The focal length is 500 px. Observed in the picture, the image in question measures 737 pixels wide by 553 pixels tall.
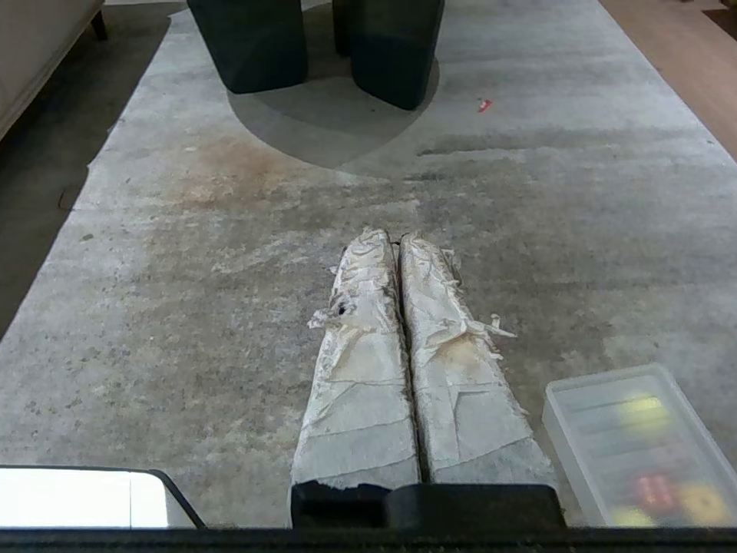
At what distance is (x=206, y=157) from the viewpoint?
120.6 centimetres

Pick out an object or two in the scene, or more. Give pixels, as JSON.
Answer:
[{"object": "clear box", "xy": [642, 445]}]

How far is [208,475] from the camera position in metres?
0.708

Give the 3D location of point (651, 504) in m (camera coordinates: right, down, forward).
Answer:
(0.379, 0.306, 0.668)

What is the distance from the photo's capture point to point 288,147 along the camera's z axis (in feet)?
4.000

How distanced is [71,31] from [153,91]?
246 millimetres

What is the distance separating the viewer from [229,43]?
1277mm

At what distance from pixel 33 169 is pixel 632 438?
4.614ft

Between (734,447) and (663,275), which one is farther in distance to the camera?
(663,275)

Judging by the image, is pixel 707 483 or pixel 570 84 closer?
pixel 707 483

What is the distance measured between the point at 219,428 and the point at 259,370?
0.369 ft

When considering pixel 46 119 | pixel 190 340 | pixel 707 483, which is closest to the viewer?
pixel 707 483

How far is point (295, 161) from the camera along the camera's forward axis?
3.858 ft

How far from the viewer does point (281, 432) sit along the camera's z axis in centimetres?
74.8

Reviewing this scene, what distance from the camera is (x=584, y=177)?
43.43 inches

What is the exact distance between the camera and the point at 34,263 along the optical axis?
999 millimetres

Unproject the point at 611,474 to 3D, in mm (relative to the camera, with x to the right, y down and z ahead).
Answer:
(339, 277, 697)

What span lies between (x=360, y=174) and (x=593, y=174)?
51.7cm
